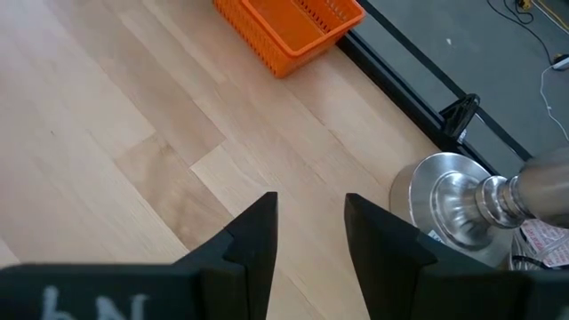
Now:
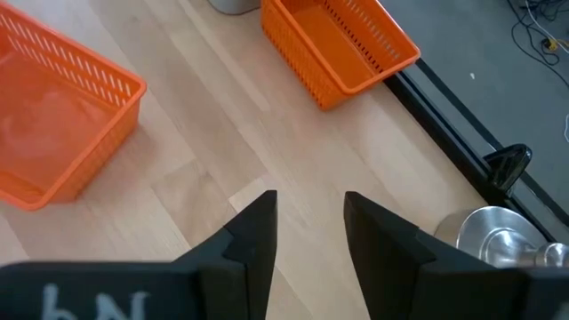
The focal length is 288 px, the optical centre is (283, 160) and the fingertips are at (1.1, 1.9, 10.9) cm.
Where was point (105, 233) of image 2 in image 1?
[70, 205]
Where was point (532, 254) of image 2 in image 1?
[473, 190]
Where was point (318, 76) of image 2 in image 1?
[267, 43]
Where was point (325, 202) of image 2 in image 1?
[285, 163]
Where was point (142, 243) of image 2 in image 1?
[108, 213]
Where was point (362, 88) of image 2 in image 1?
[308, 50]
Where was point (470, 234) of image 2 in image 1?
[422, 179]
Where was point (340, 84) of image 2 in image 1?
[285, 46]
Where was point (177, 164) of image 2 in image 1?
[138, 138]
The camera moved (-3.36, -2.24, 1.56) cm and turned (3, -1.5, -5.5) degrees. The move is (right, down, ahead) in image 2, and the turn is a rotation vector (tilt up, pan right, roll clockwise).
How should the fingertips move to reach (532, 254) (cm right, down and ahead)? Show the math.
In image 1: (473, 190)
Lens distortion: small
Corrected for the turn = (473, 190) rotated by (-3, 1.5, 5.5) degrees = (481, 225)
Parallax in x = 481 - 532 = -51 px
Pixels from centre = 481 - 283 = 198 px
Depth = (focal length · move right - pixels from centre · move ahead) / parallax = (288 · (-3.36) - 198 · 1.56) / (-51) = (-967.68 - 308.88) / (-51) = -1276.56 / (-51) = 25.0 cm
Right of the camera ≈ 21.8 cm
Down from the camera ≈ 8.4 cm
Offset = (right, down, depth) - fingertips = (21.8, 8.4, 25.0) - (1.1, 1.9, 10.9) = (20.7, 6.5, 14.1) cm
If I closed now, would that point be between the fingertips? no
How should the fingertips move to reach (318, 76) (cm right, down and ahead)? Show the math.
In image 1: (267, 43)
Lens distortion: small
Corrected for the turn = (267, 43) rotated by (-3, 1.5, 5.5) degrees = (285, 60)
Parallax in x = 285 - 318 = -33 px
Pixels from centre = 285 - 283 = 2 px
Depth = (focal length · move right - pixels from centre · move ahead) / parallax = (288 · (-3.36) - 2 · 1.56) / (-33) = (-967.68 - 3.12) / (-33) = -970.8 / (-33) = 29.4 cm
Right of the camera = (x - centre x) · depth / focal length = (318 - 283) · 29.4 / 288 = 3.6 cm
Down from the camera = (y - centre y) · depth / focal length = (76 - 160) · 29.4 / 288 = -8.6 cm
Offset = (right, down, depth) - fingertips = (3.6, -8.6, 29.4) - (1.1, 1.9, 10.9) = (2.5, -10.5, 18.5) cm
If I closed now, would that point be between the fingertips? no
